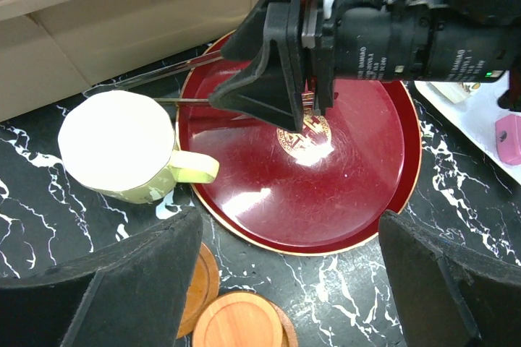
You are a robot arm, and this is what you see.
- When packing items in order from the camera's right side to its left side, would the gripper be packed after the pale-yellow mug?
- No.
- Measured horizontally, which side edge of the photo is a shorter distance from the tan case at pixel (68, 43): left or right?
- Left.
